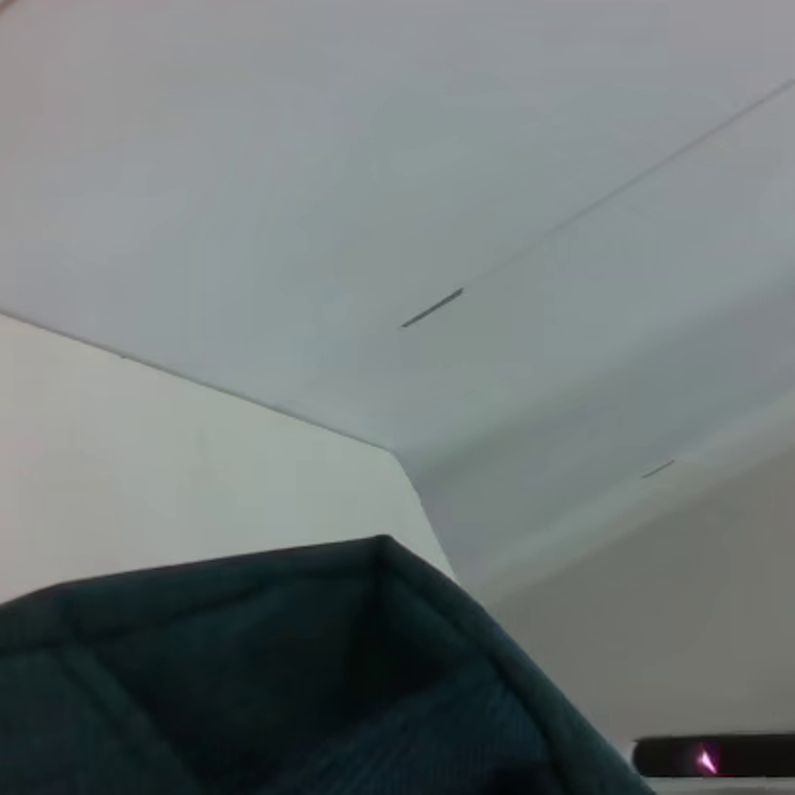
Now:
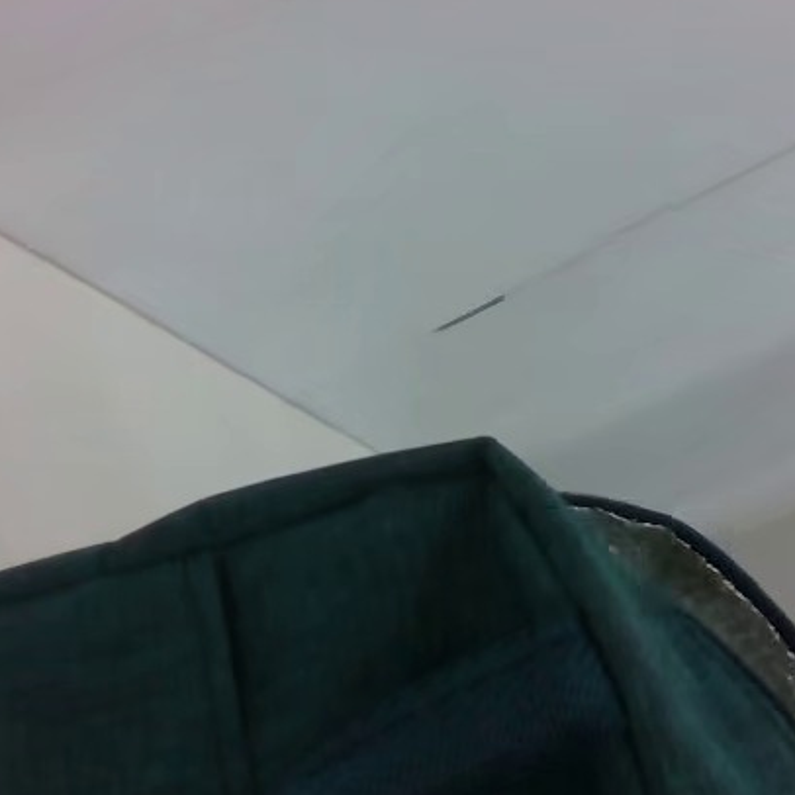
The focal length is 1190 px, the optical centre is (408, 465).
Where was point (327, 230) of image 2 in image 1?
[278, 255]
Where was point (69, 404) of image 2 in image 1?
[45, 454]
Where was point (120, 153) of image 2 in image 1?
[65, 218]
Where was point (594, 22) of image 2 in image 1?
[500, 43]
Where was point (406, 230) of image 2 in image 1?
[355, 245]
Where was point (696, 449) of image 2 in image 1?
[688, 398]
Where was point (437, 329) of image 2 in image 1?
[405, 326]
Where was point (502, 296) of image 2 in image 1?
[462, 289]
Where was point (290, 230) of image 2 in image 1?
[242, 260]
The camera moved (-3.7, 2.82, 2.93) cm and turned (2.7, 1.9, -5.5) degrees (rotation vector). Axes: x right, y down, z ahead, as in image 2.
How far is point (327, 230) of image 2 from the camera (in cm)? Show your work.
Match in image 1: (278, 255)
Lens distortion: small
Corrected for the turn = (278, 255) rotated by (-2.7, -1.9, 5.5) degrees = (257, 298)
Parallax in x = 257 - 327 = -70 px
Pixels from centre = 257 - 408 = -151 px
Depth = (focal length * move right - pixels from centre * move ahead) / parallax = (1190 * (-3.7) - (-151) * 2.93) / (-70) = (-4403 - (-442.43)) / (-70) = -3960.57 / (-70) = 56.6 cm
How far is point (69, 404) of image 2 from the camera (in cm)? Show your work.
Match in image 1: (45, 454)
Lens distortion: small
Corrected for the turn = (45, 454) rotated by (-2.7, -1.9, 5.5) degrees = (2, 473)
Parallax in y = 473 - 404 = 69 px
Pixels from centre = 473 - 465 = 8 px
Depth = (focal length * move down - pixels from centre * move ahead) / parallax = (1190 * 2.82 - 8 * 2.93) / 69 = (3355.8 - 23.44) / 69 = 3332.36 / 69 = 48.3 cm
